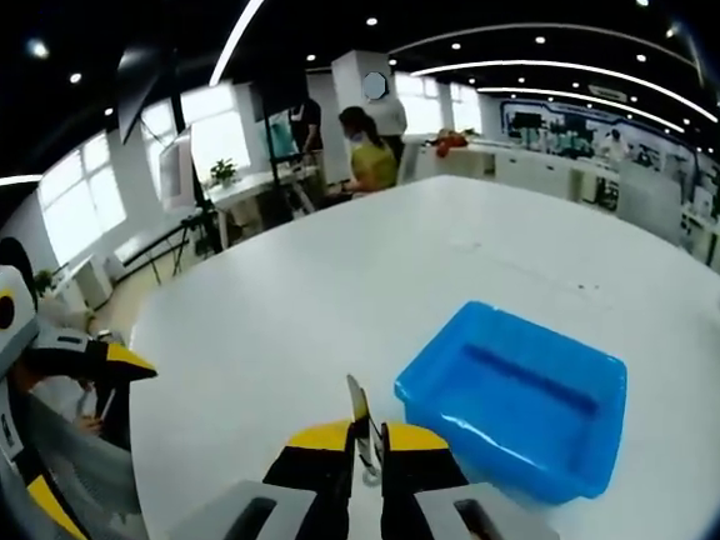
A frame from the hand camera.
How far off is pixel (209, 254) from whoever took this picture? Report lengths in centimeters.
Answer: 172.6 cm
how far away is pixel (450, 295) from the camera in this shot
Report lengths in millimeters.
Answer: 323 mm
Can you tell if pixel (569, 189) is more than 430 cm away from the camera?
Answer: nope
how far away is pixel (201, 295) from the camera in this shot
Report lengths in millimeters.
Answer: 428 mm
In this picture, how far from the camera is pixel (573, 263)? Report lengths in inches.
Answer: 13.6 in
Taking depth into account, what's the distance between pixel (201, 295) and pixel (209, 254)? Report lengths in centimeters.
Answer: 154.3 cm
